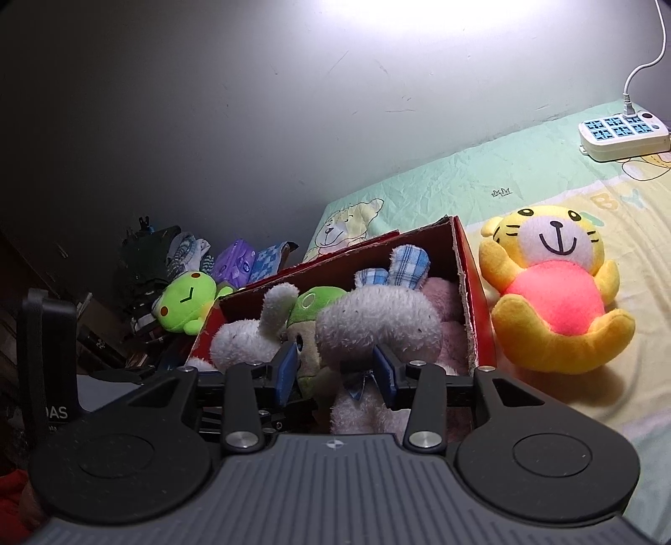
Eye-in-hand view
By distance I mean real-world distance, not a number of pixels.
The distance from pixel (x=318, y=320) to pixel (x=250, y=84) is 59.4 centimeters.
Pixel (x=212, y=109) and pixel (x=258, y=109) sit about 12.1 centimeters from each other.
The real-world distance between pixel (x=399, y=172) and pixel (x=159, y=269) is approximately 61.1 centimeters.
